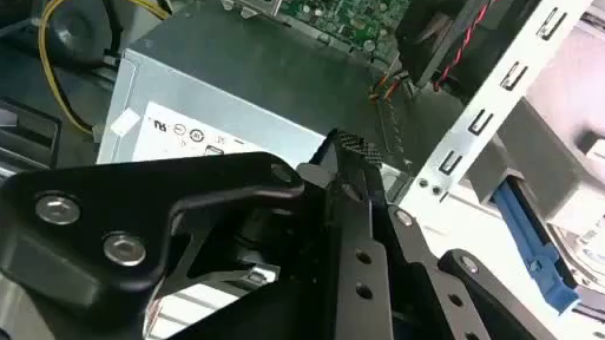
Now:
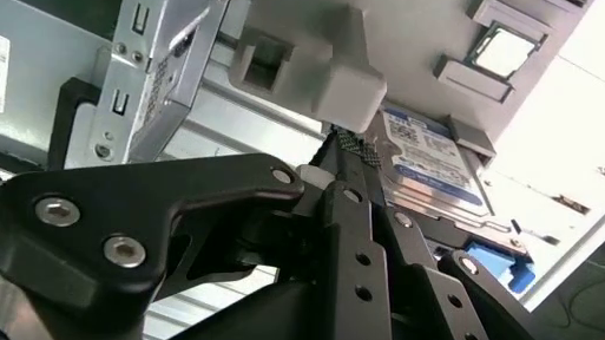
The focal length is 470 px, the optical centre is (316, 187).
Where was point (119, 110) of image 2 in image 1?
hidden
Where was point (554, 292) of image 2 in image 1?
hidden
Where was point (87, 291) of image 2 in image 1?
on the gripper
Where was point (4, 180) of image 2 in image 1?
[269, 282]
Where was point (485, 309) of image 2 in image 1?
on the gripper
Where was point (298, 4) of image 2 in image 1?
hidden
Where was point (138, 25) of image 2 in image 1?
[447, 167]
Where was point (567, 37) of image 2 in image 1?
out of view
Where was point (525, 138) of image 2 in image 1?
out of view
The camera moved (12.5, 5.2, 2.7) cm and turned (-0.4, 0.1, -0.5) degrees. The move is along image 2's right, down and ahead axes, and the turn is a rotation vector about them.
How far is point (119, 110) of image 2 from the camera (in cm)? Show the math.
Match in image 1: hidden, so can't triangulate
Depth ≈ 19.9 cm
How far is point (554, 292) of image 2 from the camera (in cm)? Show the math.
Match in image 1: hidden, so can't triangulate
Depth ≈ 155.7 cm
